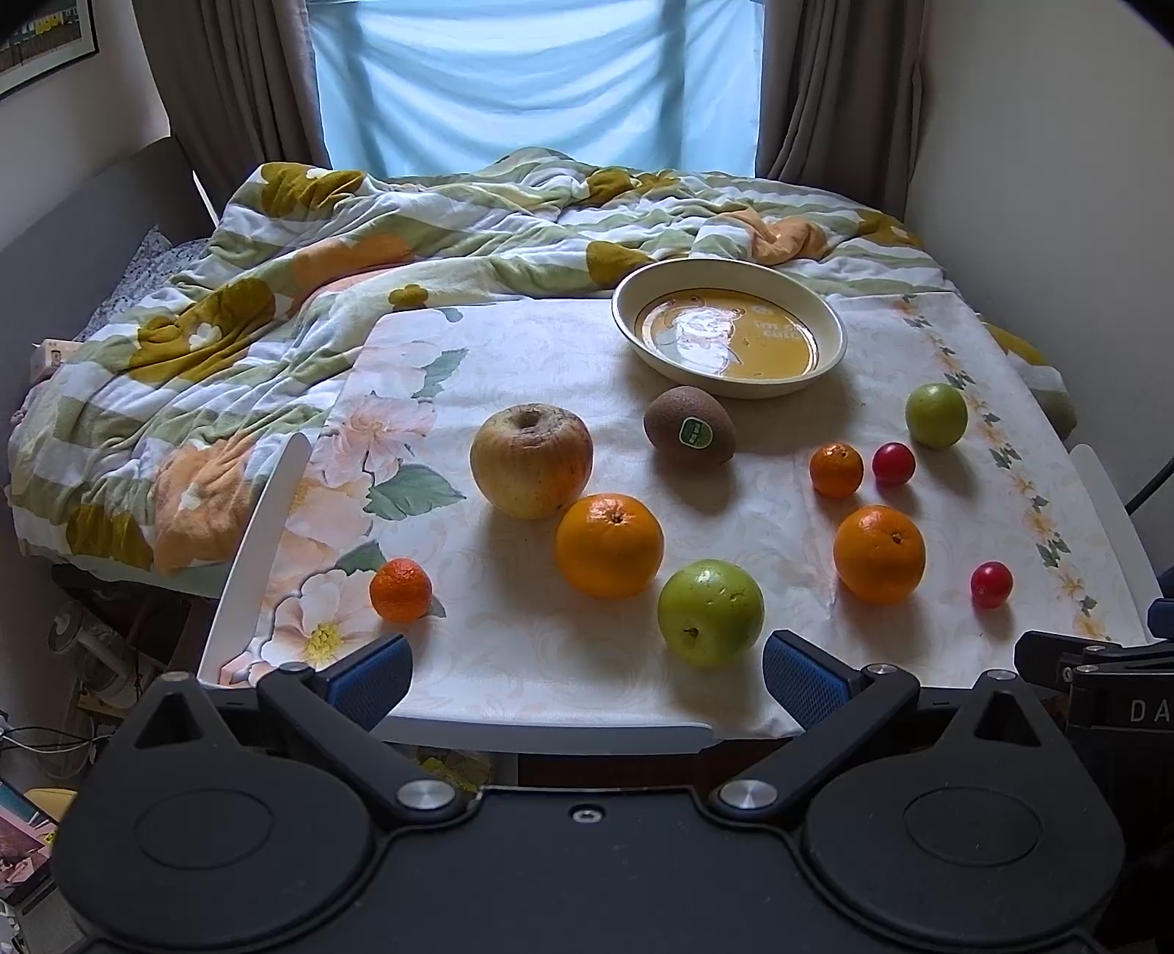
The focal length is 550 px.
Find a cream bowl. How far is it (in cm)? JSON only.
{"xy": [658, 279], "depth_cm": 47.3}
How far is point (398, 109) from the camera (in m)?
1.22
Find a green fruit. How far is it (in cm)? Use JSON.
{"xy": [711, 614], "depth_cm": 24.5}
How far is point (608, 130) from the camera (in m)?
1.32
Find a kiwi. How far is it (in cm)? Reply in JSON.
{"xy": [687, 425], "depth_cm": 33.4}
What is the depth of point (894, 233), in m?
1.00
